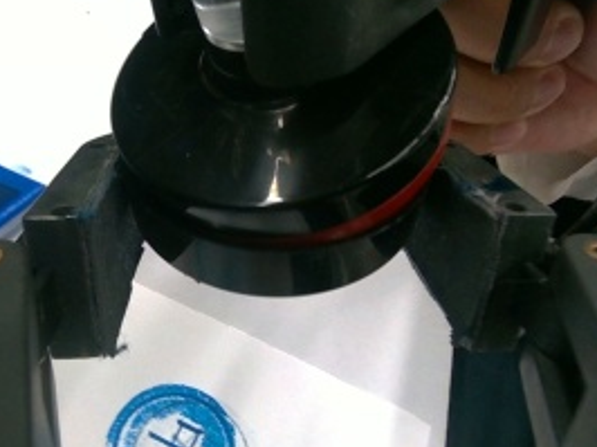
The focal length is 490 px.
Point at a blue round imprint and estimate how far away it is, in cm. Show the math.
Pixel: (173, 430)
Edge pixels: (113, 426), (234, 426)
Size in pixels = 234 − 113 = 121 px
Actual size ≈ 4.2 cm
Distance = focal length × actual size / size in pixels = 490 × 4.2 / 121 = 17.0 cm
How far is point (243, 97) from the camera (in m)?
0.07
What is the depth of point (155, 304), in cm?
20.5
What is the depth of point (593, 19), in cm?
10.9
